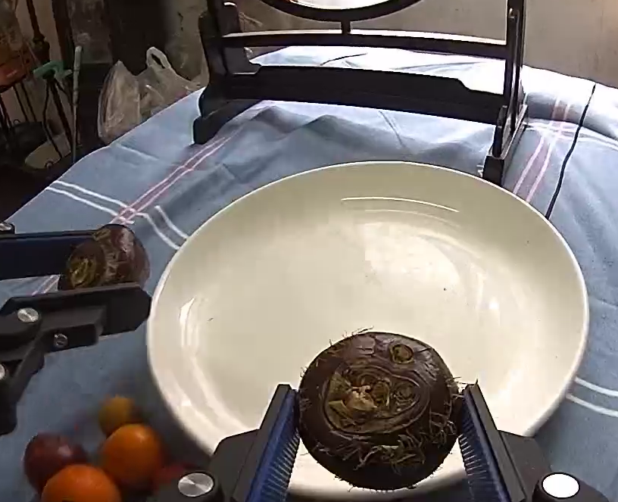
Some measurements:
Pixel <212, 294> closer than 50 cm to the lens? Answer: yes
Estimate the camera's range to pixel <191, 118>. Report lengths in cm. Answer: 58
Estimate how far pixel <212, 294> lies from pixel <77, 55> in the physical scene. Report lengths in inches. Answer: 68
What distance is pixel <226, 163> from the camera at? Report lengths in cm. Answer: 44
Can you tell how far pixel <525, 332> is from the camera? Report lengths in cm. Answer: 24
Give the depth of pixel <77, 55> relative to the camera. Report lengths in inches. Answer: 62
